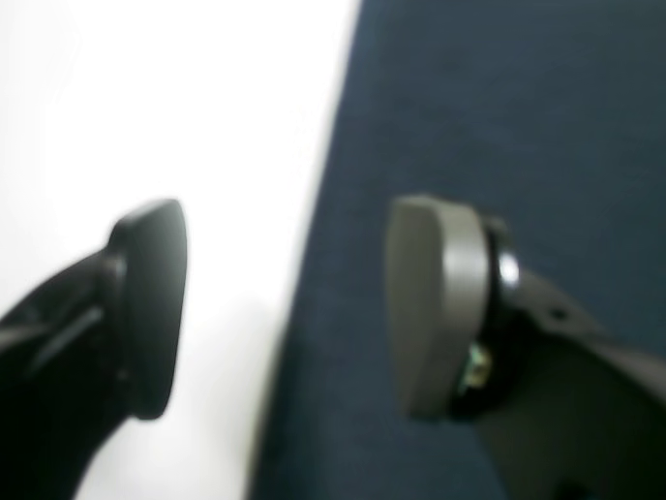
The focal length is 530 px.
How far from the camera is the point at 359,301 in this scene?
0.193 meters

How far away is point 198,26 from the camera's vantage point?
0.627 feet

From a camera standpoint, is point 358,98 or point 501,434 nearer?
point 501,434

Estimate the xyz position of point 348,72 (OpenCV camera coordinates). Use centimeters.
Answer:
(0.5, -6.3, 19.1)

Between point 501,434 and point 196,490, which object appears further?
point 196,490

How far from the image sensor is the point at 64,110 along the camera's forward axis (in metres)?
0.192

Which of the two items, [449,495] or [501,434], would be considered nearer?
[501,434]

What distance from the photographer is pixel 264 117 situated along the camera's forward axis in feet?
0.628

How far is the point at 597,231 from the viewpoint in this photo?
0.192 meters

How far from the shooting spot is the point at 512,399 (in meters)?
0.086

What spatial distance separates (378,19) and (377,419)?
0.471ft

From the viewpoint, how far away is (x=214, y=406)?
0.193 meters

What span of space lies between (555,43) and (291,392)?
15.5cm

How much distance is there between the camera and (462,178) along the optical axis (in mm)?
191

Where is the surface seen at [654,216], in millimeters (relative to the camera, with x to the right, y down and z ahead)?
(112, -11, 191)

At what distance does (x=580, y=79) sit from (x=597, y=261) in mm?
63

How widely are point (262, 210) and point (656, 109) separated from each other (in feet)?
0.462

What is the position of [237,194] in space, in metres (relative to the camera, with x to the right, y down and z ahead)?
(-0.035, -0.020, 0.192)

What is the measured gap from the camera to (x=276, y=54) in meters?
0.191

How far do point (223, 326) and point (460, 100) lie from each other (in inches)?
4.63

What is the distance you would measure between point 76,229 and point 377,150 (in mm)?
115
